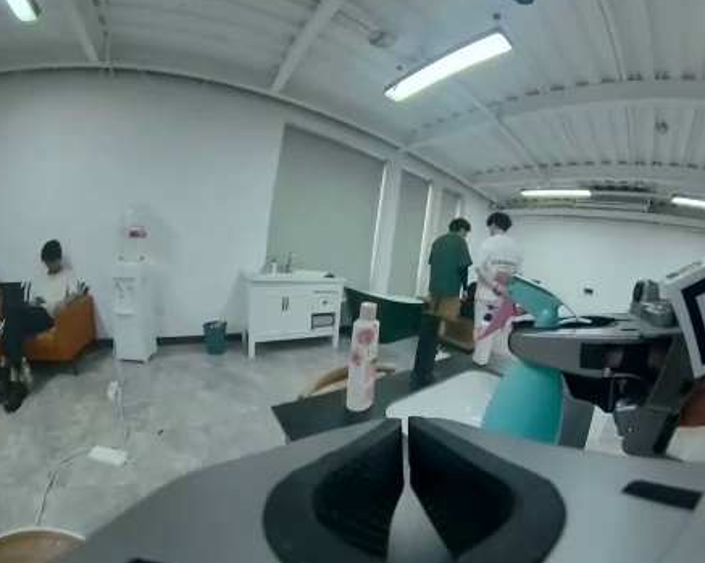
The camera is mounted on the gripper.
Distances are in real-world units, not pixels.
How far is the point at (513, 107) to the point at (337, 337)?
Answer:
3.21 metres.
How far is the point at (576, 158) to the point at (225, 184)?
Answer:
4.28 metres.
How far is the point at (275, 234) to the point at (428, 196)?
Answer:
2.51 metres.
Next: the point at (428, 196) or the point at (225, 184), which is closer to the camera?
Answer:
The point at (225, 184).
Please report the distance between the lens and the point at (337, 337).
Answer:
3.01 metres.
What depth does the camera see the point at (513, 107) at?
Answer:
1.75 metres.
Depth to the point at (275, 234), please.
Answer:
2.73 metres.
